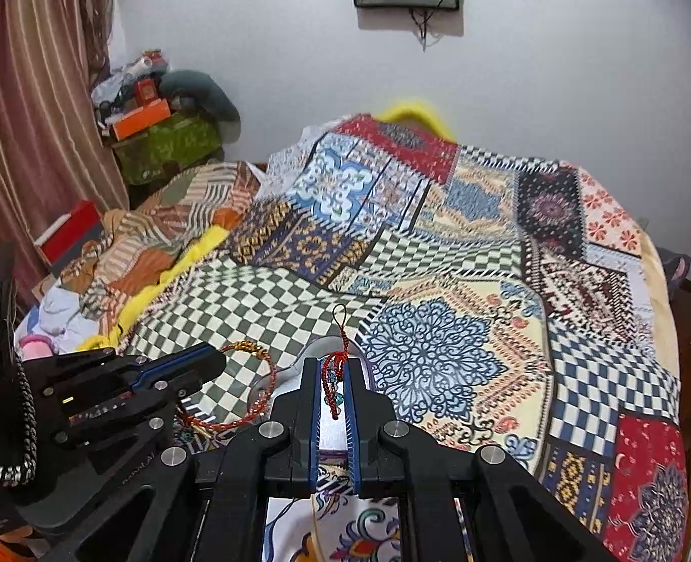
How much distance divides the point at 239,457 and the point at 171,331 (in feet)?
0.954

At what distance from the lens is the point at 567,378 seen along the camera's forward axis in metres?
0.202

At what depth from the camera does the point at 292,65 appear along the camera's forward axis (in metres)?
1.159

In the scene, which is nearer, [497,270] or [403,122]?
[497,270]

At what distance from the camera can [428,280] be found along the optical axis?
331 mm

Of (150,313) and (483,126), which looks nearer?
(150,313)

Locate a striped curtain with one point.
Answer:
(7, 109)

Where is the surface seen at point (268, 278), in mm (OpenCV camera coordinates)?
(-89, -3, 353)

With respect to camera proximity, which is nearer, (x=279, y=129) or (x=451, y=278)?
(x=451, y=278)

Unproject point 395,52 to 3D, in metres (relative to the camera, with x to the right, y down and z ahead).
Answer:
(0.215, -0.918, 1.000)

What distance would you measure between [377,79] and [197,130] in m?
0.921

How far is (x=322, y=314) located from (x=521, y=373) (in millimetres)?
193

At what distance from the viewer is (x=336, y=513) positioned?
0.159m

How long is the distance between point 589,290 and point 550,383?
0.861 feet

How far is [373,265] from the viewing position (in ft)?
1.328

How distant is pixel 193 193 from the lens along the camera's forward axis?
914mm

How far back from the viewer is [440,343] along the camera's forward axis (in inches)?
10.22

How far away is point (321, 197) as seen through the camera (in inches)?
18.90
